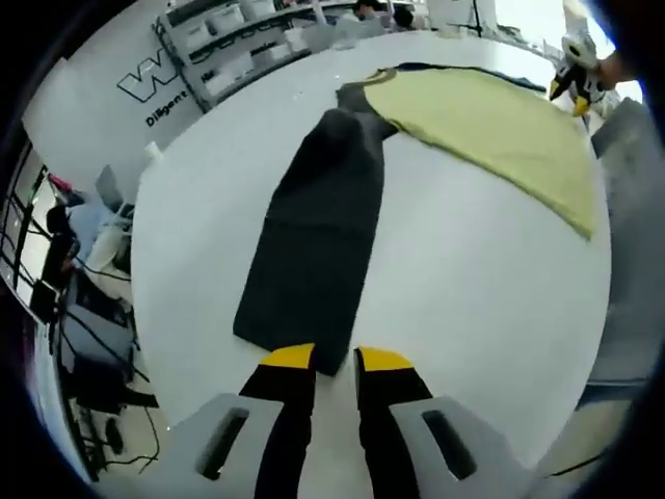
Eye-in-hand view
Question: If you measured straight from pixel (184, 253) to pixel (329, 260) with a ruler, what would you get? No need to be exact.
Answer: Approx. 20cm

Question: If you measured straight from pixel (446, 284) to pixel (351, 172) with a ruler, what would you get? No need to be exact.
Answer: Approx. 14cm

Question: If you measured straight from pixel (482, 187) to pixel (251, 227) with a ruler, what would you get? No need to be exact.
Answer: Approx. 23cm

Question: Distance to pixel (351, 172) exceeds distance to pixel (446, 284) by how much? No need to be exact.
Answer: Approx. 7cm

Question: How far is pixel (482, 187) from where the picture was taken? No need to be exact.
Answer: Approx. 17cm

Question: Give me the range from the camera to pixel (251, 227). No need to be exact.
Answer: Approx. 22cm

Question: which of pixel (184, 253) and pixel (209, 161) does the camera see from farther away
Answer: Pixel (209, 161)

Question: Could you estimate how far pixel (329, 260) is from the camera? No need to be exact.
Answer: Approx. 17cm

